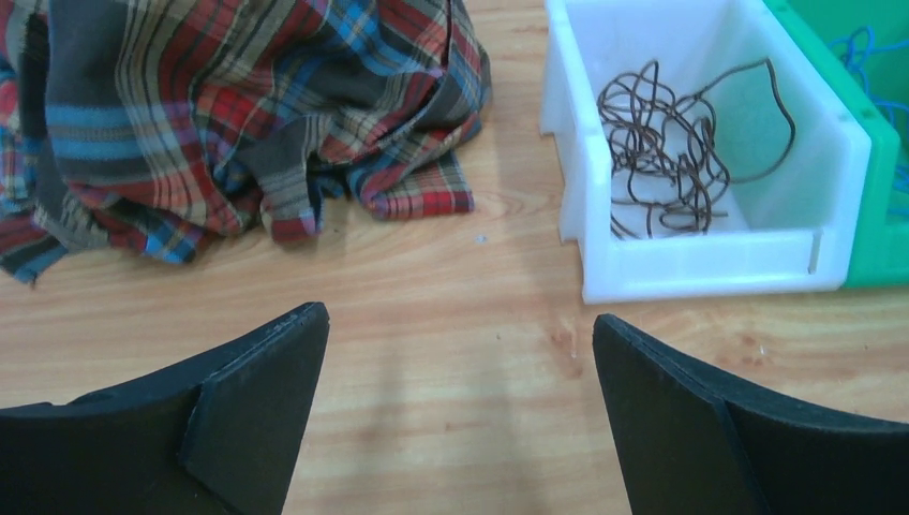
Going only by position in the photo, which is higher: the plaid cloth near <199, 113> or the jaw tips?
the plaid cloth near <199, 113>
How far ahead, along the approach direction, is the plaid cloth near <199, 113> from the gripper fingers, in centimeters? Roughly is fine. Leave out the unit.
13
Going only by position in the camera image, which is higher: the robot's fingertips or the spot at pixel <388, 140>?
the spot at pixel <388, 140>
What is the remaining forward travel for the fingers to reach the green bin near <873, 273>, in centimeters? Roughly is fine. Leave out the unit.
5
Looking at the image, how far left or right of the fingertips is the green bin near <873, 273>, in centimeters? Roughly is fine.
right 19
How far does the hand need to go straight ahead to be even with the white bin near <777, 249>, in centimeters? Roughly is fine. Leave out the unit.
6
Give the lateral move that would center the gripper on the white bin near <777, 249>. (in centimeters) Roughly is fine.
right 14
